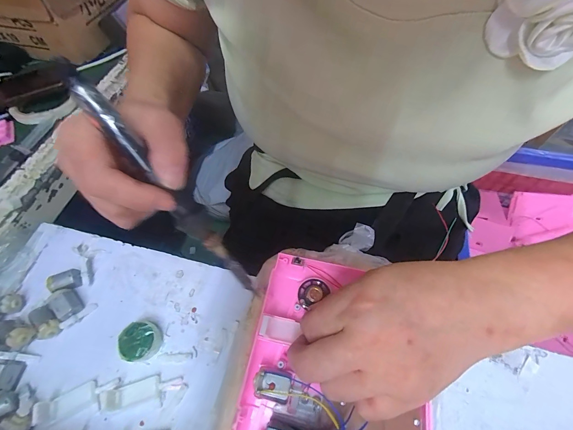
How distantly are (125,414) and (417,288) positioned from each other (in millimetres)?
252

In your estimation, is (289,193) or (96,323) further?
(289,193)

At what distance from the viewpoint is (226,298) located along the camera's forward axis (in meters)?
0.277

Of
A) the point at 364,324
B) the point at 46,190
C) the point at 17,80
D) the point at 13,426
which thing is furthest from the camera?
the point at 17,80

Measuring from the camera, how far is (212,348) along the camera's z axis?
0.838 ft

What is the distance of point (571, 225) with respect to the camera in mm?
685

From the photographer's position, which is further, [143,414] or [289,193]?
[289,193]

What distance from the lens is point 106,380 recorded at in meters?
0.243

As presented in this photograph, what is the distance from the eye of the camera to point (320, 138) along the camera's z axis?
23.3 centimetres

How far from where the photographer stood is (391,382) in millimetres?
159

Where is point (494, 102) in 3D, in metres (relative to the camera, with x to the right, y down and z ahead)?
(0.131, -0.071, 0.175)

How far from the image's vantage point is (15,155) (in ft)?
1.194

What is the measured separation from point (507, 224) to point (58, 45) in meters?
1.042

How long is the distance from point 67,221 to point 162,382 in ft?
0.900

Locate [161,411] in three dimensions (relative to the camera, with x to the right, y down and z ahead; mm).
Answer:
(-104, 164, 231)

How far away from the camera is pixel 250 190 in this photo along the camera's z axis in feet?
1.314

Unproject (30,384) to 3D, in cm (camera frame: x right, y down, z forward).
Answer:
(-22.3, 14.8, 24.3)

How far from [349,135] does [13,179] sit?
1.313 feet

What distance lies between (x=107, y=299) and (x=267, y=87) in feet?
0.834

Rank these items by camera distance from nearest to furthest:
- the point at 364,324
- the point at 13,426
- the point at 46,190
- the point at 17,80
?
the point at 364,324 < the point at 13,426 < the point at 46,190 < the point at 17,80

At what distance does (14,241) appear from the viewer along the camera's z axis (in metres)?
0.302
